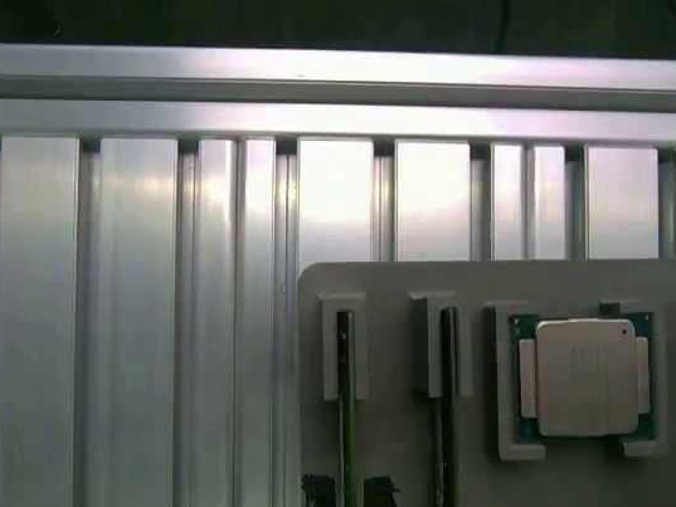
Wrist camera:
[request] teleop here, will the processor chip at (584, 378) fit between the pads at 50 mm open?
(A) Yes
(B) No
[reply] A
[request] What's the camera depth reading for the ram at (344, 378)?
(A) 354 mm
(B) 171 mm
[reply] B
